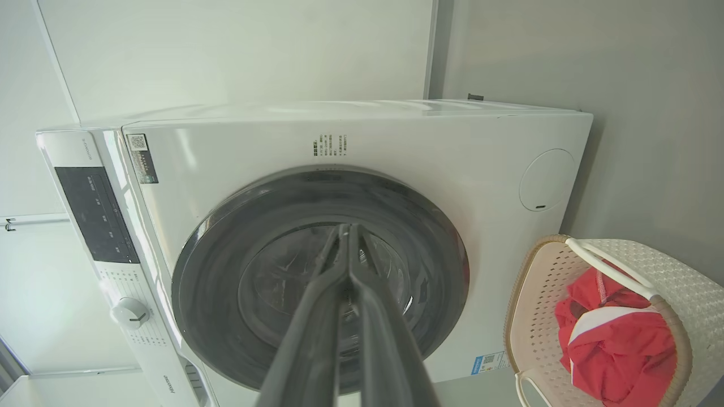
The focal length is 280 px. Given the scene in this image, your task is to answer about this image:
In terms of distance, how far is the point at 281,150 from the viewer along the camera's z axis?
1.302 ft

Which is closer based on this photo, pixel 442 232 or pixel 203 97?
pixel 442 232

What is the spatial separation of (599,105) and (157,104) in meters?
1.185

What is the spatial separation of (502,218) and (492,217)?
0.84 inches

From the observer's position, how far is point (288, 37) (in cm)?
87.1

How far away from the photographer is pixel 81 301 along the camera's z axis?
1150 millimetres

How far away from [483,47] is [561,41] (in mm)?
292

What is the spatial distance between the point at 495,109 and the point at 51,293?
69.09 inches

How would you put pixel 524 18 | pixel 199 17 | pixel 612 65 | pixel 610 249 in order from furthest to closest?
pixel 199 17 > pixel 524 18 > pixel 612 65 > pixel 610 249

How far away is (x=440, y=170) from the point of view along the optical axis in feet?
1.461

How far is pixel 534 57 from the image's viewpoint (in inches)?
23.71

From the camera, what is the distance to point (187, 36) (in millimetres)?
831

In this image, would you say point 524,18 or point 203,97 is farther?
point 203,97

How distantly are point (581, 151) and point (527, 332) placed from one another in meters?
0.339

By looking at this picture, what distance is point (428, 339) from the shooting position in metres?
0.556

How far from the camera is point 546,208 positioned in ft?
1.661

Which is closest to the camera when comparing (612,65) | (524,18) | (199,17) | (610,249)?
(610,249)

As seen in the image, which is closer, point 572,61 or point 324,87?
point 572,61

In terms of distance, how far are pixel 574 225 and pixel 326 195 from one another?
49.3 cm

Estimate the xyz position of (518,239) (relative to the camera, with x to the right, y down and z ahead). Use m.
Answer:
(0.298, 0.028, 0.525)

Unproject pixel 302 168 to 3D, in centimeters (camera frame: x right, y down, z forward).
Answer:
(-8.6, -8.2, 39.8)

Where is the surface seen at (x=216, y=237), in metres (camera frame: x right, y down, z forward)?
(-0.215, 0.018, 0.408)

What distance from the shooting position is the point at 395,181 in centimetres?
41.4
